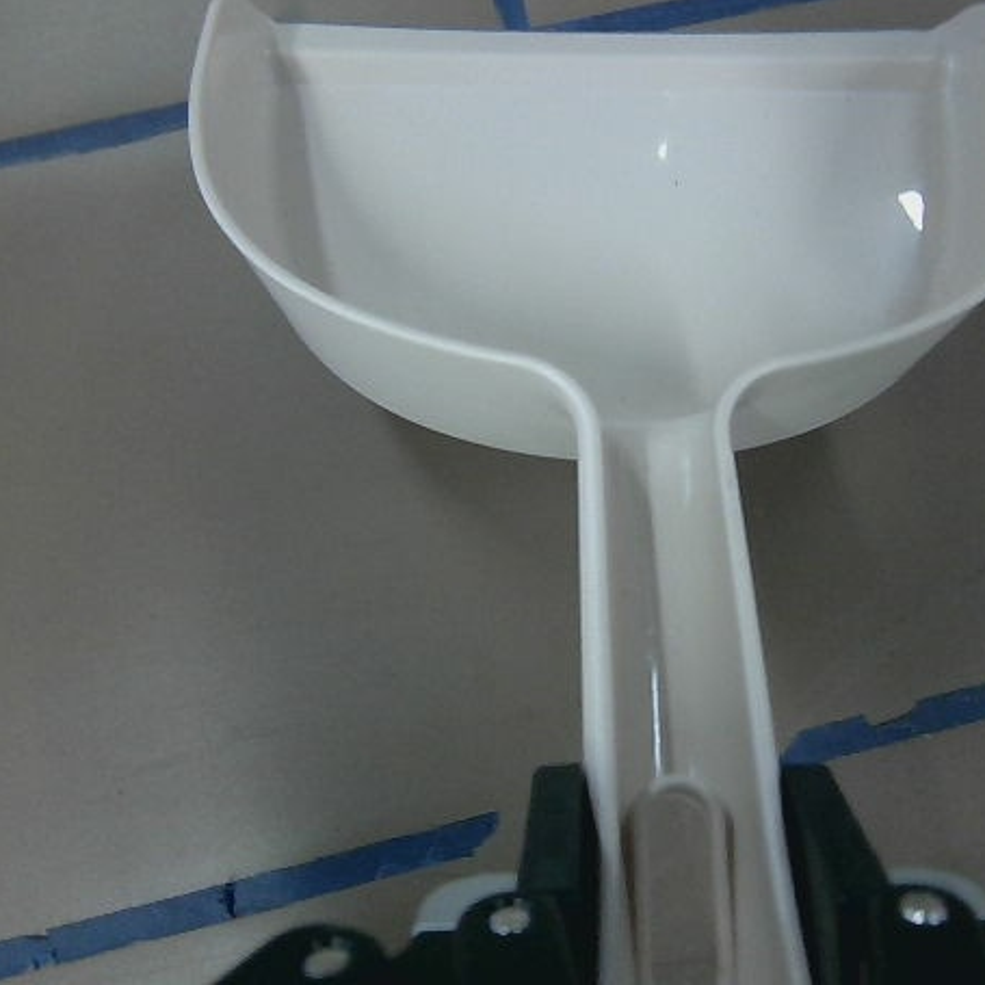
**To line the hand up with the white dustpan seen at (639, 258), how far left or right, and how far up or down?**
The move is 4 millimetres left and 103 millimetres up.

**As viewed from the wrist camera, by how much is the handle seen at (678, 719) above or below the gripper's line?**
12 millimetres up.

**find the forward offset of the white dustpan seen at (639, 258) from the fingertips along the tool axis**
I'd say 146 millimetres.

